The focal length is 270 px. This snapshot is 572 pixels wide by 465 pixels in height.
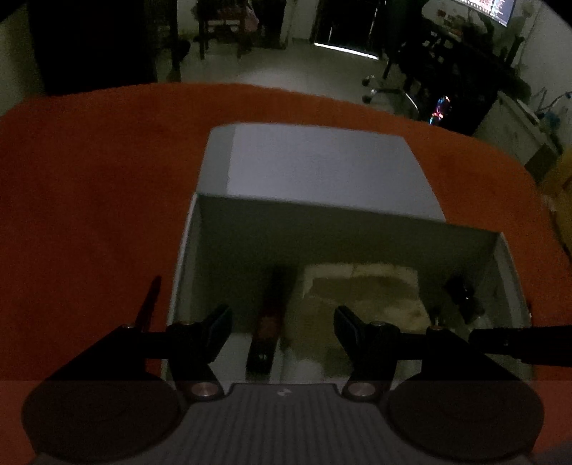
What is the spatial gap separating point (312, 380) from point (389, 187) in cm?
32.3

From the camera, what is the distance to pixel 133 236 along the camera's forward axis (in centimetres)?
32.0

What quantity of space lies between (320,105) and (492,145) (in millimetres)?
932

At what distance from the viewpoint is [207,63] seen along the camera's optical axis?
169.3 centimetres

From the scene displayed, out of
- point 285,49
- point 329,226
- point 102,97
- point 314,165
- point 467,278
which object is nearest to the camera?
point 329,226

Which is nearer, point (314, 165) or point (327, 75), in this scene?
point (314, 165)

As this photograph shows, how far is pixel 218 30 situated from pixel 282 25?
657 mm

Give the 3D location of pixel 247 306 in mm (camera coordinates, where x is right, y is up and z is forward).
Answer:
(-41, -66, 292)

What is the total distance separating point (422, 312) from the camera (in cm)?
24.3

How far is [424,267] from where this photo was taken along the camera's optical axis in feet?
0.992

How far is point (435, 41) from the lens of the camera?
112.2cm

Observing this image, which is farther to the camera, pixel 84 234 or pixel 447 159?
pixel 447 159

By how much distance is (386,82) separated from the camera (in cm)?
180.7

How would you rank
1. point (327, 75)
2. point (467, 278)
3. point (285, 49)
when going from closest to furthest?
point (467, 278) → point (327, 75) → point (285, 49)

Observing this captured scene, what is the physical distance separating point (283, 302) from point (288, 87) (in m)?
1.693

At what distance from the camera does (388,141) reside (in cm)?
48.3

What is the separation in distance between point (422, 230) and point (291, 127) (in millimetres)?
341

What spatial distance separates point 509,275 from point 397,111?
171.7 centimetres

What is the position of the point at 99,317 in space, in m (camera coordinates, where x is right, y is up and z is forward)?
(-0.224, -0.085, 0.258)

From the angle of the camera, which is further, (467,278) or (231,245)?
(467,278)

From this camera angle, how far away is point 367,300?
9.45 inches

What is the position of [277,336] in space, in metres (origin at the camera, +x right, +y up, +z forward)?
(-0.007, -0.093, 0.269)

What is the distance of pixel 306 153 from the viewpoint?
0.439 m
